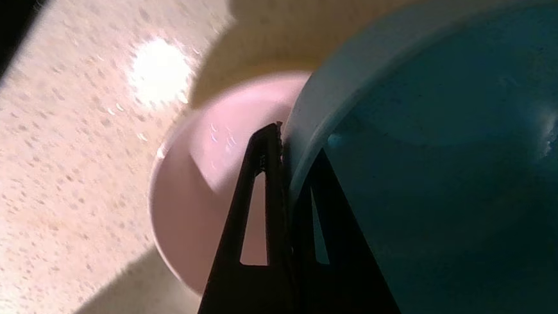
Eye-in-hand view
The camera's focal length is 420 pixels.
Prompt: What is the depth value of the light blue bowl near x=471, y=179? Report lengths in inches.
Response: 6.7

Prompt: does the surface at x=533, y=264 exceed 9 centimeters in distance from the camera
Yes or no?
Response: yes

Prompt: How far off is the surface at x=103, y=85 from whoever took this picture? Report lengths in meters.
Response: 0.199

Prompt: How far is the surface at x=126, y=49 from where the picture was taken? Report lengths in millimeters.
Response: 191

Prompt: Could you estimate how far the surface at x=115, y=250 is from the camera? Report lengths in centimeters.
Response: 25.3

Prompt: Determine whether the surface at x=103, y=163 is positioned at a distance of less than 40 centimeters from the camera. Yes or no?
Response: yes

